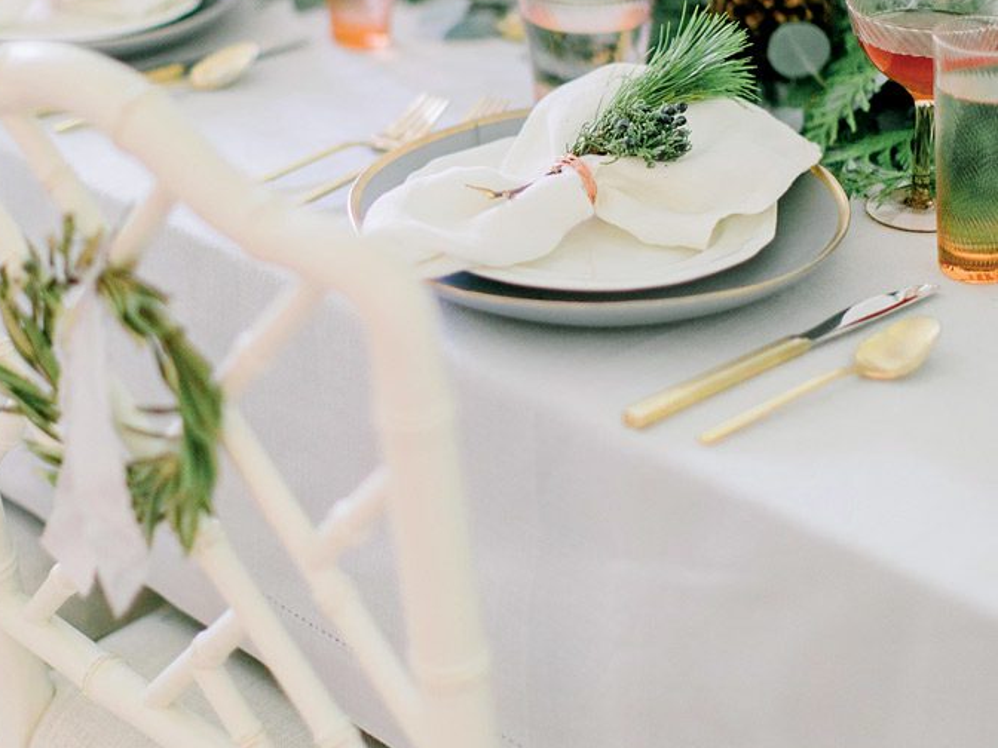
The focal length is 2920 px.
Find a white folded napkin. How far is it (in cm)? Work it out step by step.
Location: (593, 183)
Edges: (366, 223), (816, 149)
Span in the image = sqrt((816 - 366)**2 + (223 - 149)**2) = 456 px
Real span ~ 24.6 cm
Depth = focal length * real span / span in the image = 2920 * 24.6 / 456 = 157.5 cm
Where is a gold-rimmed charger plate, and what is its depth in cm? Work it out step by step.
Location: (639, 307)
Edges: (354, 223), (820, 263)
Span in the image = sqrt((820 - 354)**2 + (263 - 223)**2) = 468 px
Real span ~ 24.9 cm
Depth = focal length * real span / span in the image = 2920 * 24.9 / 468 = 155.4 cm
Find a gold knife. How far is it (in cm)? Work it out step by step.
Location: (767, 358)
Edges: (623, 422), (930, 285)
Span in the image = sqrt((930 - 623)**2 + (422 - 285)**2) = 336 px
Real span ~ 17.2 cm
Depth = focal length * real span / span in the image = 2920 * 17.2 / 336 = 149.5 cm
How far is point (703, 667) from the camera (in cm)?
144.3
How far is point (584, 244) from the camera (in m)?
1.57
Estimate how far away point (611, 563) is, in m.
1.47
